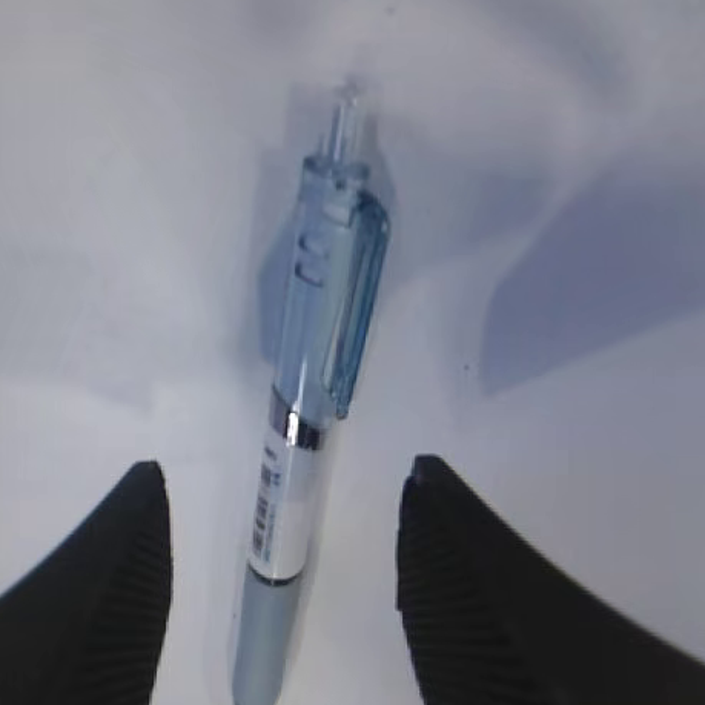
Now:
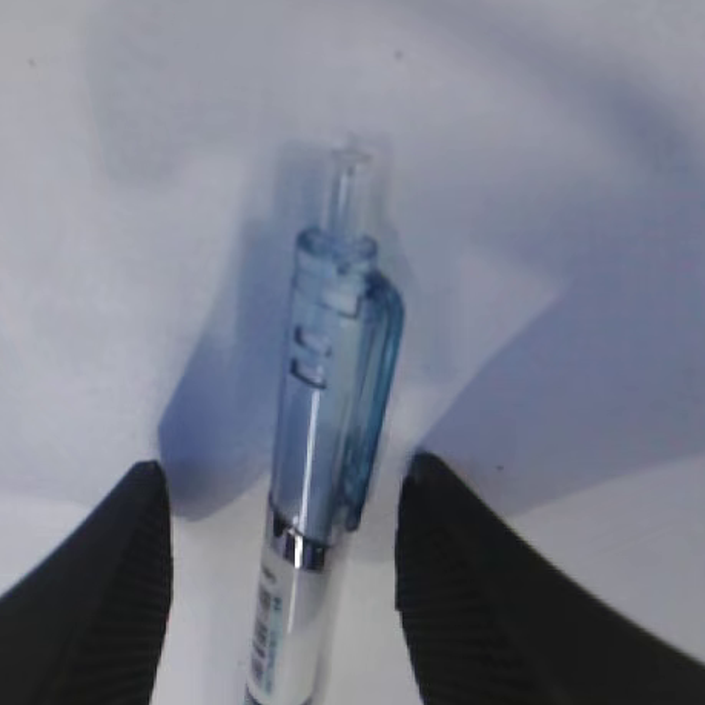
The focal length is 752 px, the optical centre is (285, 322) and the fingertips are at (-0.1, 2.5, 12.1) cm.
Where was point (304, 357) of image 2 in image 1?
[307, 260]
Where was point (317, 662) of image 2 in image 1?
[310, 534]
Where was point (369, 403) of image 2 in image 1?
[359, 302]
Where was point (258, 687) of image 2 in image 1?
[258, 557]
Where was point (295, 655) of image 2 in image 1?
[291, 527]
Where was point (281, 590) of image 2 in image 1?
[280, 466]
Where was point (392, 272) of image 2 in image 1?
[380, 192]
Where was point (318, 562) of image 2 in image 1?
[313, 442]
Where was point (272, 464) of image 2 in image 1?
[275, 353]
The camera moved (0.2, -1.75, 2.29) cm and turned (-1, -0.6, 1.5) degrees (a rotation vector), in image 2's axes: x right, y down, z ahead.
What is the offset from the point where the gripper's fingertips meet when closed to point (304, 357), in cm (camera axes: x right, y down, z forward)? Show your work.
Same point in image 1: (307, 260)
Lens distortion: small
Corrected for the turn = (307, 260) rotated by (1, 0.6, -1.5) degrees = (313, 246)
Shift in y = 246 - 357 = -111 px
Pixels from centre = 246 - 322 = -76 px
Depth = (focal length * move down - pixels from centre * move ahead) / shift = (752 * (-1.75) - (-76) * 2.29) / (-111) = (-1316 - (-174.04)) / (-111) = -1141.96 / (-111) = 10.3 cm
Right of the camera = (x - centre x) * depth / focal length = (304 - 285) * 10.3 / 752 = 0.3 cm
Down from the camera = (y - centre y) * depth / focal length = (357 - 322) * 10.3 / 752 = 0.5 cm
From the fingertips = (right, down, depth) - fingertips = (0.3, 0.5, 10.3) - (-0.1, 2.5, 12.1) = (0.4, -2.0, -1.8) cm
If I closed now, would that point be between the fingertips? no
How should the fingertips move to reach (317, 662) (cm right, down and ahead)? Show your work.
Same point in image 1: (310, 534)
Lens distortion: small
Corrected for the turn = (310, 534) rotated by (1, 0.6, -1.5) degrees = (323, 519)
Shift in y = 519 - 662 = -143 px
Pixels from centre = 519 - 322 = 197 px
Depth = (focal length * move down - pixels from centre * move ahead) / shift = (752 * (-1.75) - 197 * 2.29) / (-143) = (-1316 - 451.13) / (-143) = -1767.13 / (-143) = 12.4 cm
Right of the camera = (x - centre x) * depth / focal length = (317 - 285) * 12.4 / 752 = 0.5 cm
Down from the camera = (y - centre y) * depth / focal length = (662 - 322) * 12.4 / 752 = 5.6 cm
From the fingertips = (right, down, depth) - fingertips = (0.5, 5.6, 12.4) - (-0.1, 2.5, 12.1) = (0.6, 3.1, 0.3) cm
If I closed now, would that point be between the fingertips? no
